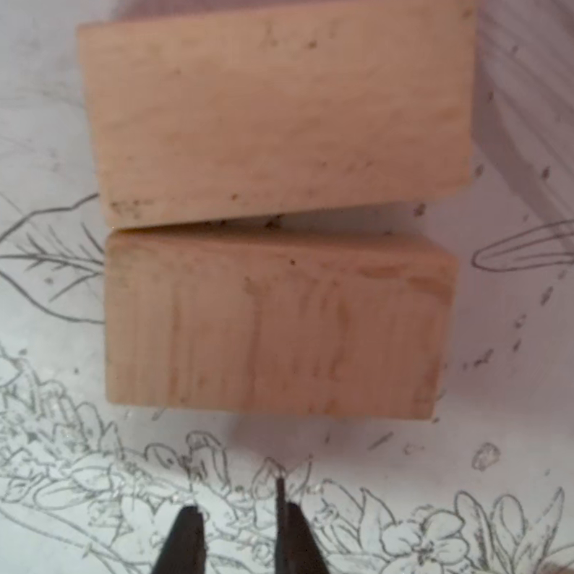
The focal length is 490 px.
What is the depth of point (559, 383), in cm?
10.4
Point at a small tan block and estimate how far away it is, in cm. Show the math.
Pixel: (272, 322)
Opposite edges: (106, 315), (448, 330)
Size in the image = sqrt((448 - 106)^2 + (330 - 315)^2) = 342 px
Actual size ≈ 5.9 cm
Distance = focal length * actual size / size in the image = 490 * 5.9 / 342 = 8.5 cm
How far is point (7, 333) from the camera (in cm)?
9.9
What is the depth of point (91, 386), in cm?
10.2
